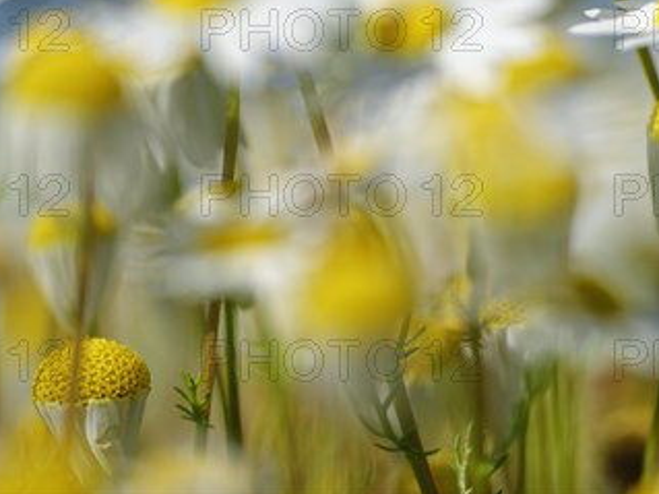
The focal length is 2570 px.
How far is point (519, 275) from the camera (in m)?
0.210
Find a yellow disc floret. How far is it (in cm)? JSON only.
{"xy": [96, 373], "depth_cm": 23.8}
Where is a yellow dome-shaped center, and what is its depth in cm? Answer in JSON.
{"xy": [67, 77], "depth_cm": 21.1}
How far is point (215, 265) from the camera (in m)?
0.211
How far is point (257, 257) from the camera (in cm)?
20.9
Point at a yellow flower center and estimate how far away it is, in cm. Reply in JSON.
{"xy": [358, 282], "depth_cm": 19.9}
